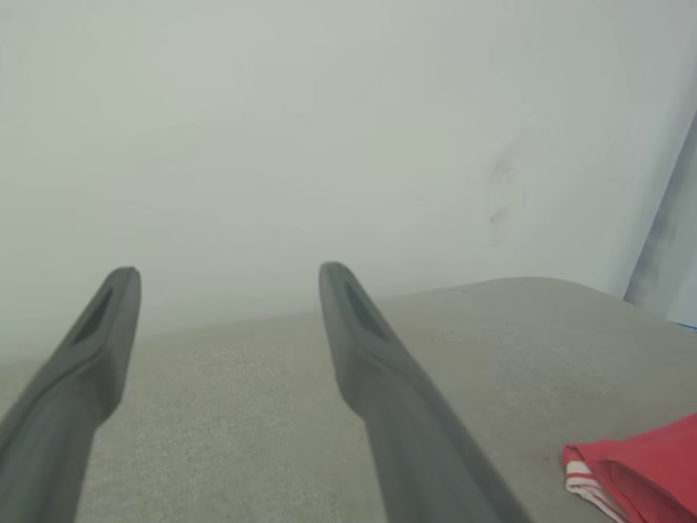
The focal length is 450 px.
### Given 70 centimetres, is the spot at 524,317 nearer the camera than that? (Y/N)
Y.

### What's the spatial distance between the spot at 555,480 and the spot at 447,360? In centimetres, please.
12.8

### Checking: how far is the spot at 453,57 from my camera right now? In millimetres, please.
671

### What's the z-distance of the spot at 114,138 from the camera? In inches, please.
18.0

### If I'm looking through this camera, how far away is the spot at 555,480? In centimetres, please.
31.6

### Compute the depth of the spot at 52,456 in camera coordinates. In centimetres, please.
5.6

